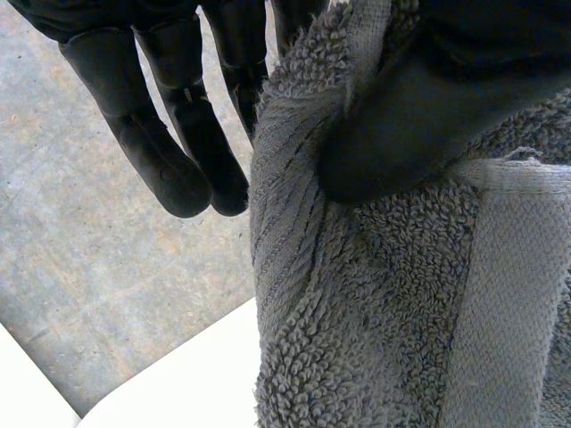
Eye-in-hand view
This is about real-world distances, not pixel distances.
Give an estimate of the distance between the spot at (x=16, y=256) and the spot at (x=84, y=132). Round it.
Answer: 8 in
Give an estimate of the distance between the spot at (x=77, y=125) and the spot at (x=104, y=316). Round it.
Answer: 12 in
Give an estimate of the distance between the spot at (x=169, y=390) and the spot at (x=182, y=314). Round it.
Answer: 5 in
